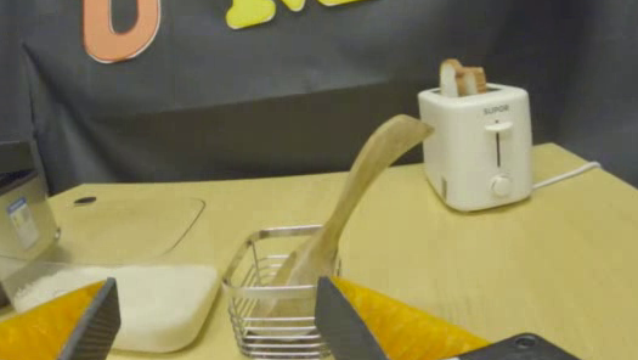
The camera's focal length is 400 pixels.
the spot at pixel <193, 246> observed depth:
56 cm
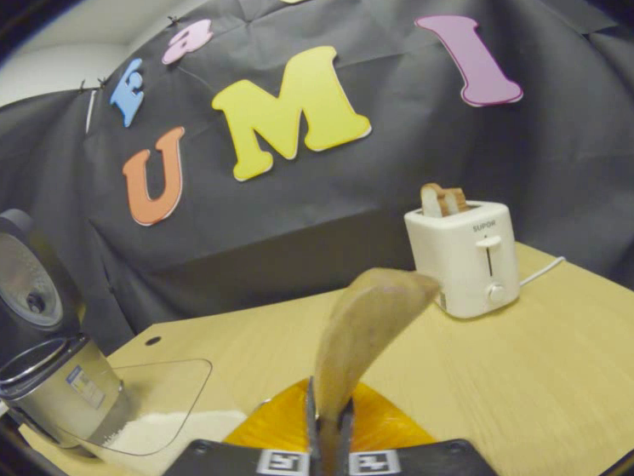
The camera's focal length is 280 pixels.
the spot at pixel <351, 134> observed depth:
56 cm
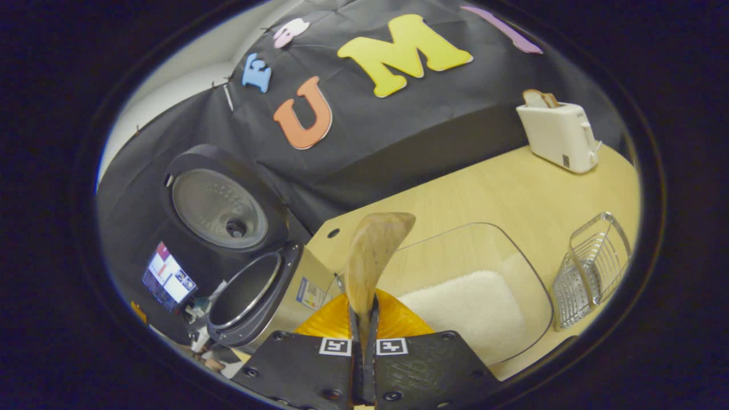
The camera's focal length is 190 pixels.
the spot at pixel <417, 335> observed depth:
7 cm
